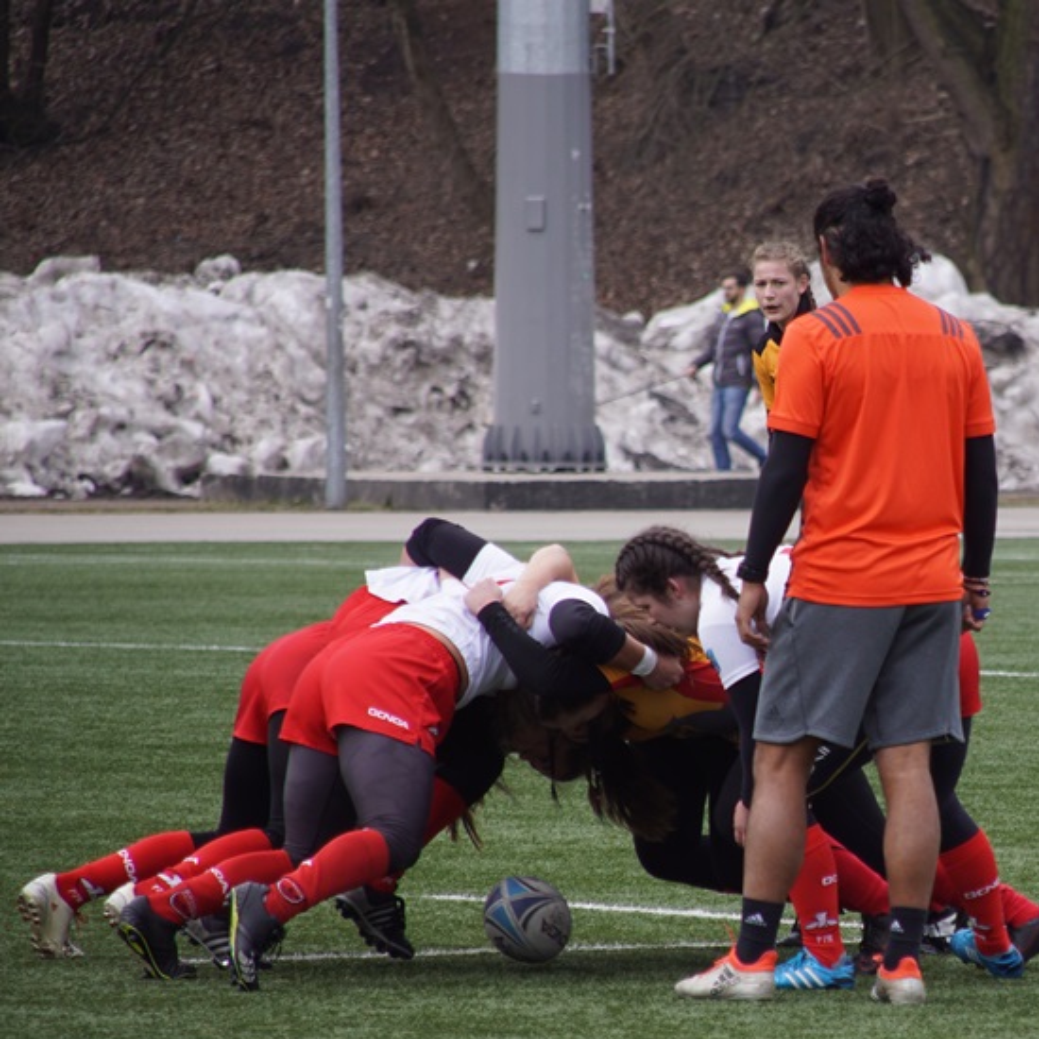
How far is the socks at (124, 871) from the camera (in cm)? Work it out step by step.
Edges: (61, 895), (210, 832)
Real span ≈ 38.0 cm
Apparent span = √((210 - 61)² + (895 - 832)²) = 162 px
Focal length ≈ 14070 px
Distance from the camera = focal length × real span / apparent span = 14070 × 38.0 / 162 = 3300.4 cm
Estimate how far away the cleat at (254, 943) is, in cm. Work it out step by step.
Edges: (255, 882), (255, 991)
Real span ≈ 24.0 cm
Apparent span = 991 - 882 = 109 px
Distance from the camera = focal length × real span / apparent span = 14070 × 24.0 / 109 = 3098.0 cm
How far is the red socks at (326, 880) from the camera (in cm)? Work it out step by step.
Edges: (264, 902), (387, 845)
Real span ≈ 29.8 cm
Apparent span = √((387 - 264)² + (902 - 845)²) = 136 px
Distance from the camera = focal length × real span / apparent span = 14070 × 29.8 / 136 = 3083.0 cm
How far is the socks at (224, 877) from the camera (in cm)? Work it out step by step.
Edges: (163, 915), (286, 851)
Real span ≈ 30.7 cm
Apparent span = √((286 - 163)² + (915 - 851)²) = 139 px
Distance from the camera = focal length × real span / apparent span = 14070 × 30.7 / 139 = 3107.5 cm
